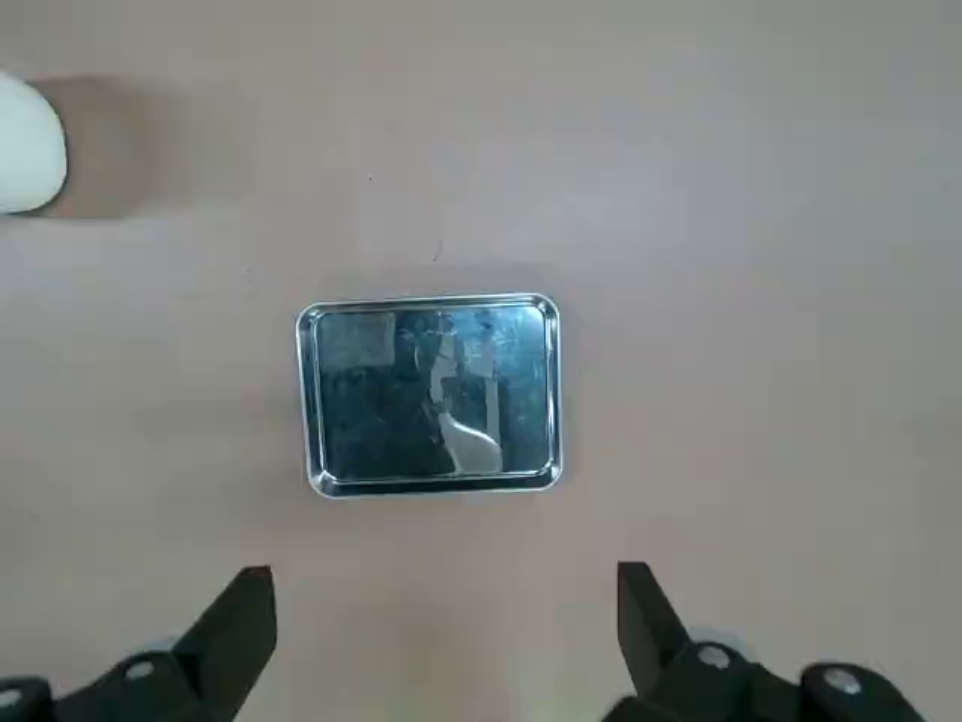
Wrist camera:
Input: Planning a pinch grasp on the metal tray: how wide is it, in cm?
Output: 26.8 centimeters
Input: What's the camera's distance to the metal tray, in cm?
Output: 60.7 centimeters
